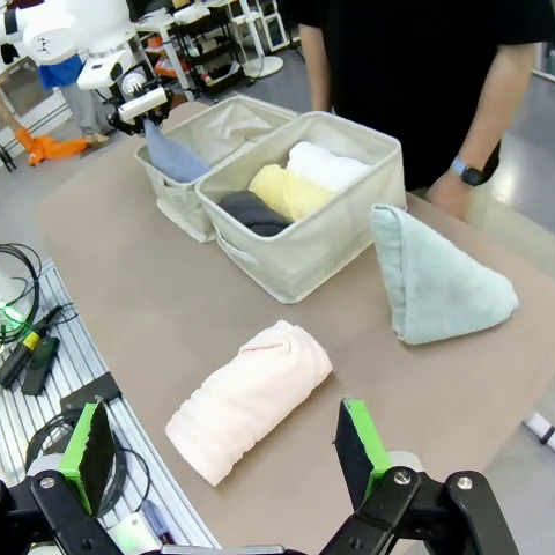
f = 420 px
The range from the camera to the pink towel @ x=278, y=369 is 48.3 cm.
The width across the pink towel @ x=278, y=369 works out to 9.8 cm.
Along its longest axis, the pink towel @ x=278, y=369 measures 21.3 cm.
